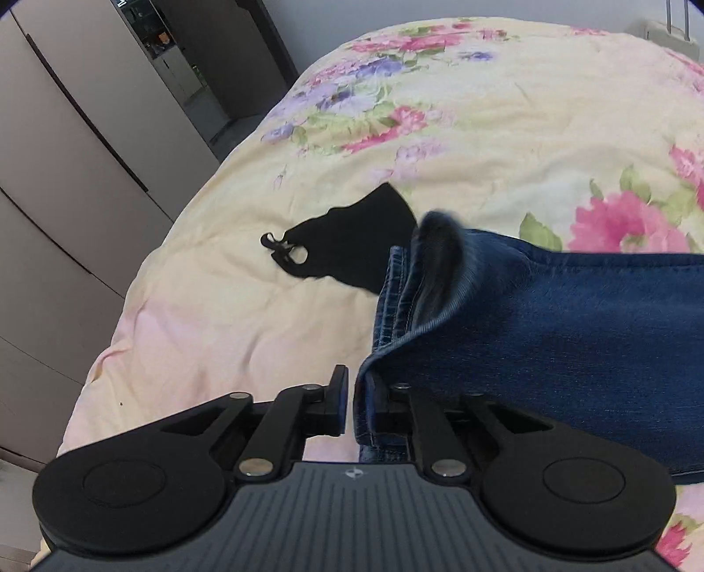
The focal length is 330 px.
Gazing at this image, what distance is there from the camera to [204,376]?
0.817 feet

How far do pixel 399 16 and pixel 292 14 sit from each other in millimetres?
688

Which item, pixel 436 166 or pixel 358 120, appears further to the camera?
pixel 358 120

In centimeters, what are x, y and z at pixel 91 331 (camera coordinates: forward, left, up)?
(100.3, 105.1, -15.4)

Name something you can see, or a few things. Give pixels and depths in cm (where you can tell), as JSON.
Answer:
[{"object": "jeans", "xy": [550, 326]}, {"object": "bedspread", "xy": [229, 317], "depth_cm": 28.1}]

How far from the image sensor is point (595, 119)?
289mm

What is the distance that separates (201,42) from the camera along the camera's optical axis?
162.7 centimetres

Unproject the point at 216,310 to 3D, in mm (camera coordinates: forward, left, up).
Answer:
(286, 127, -16)

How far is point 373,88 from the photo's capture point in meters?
0.45

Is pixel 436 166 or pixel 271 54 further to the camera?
pixel 271 54

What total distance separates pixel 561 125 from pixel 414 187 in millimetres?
214

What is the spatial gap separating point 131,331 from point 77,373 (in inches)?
43.32

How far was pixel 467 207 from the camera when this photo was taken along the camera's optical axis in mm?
284

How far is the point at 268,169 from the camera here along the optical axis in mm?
398

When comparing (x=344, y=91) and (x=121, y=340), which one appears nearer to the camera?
(x=121, y=340)

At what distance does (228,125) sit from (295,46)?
0.89m

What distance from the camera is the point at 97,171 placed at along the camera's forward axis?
92.6 centimetres

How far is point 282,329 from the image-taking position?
0.873ft
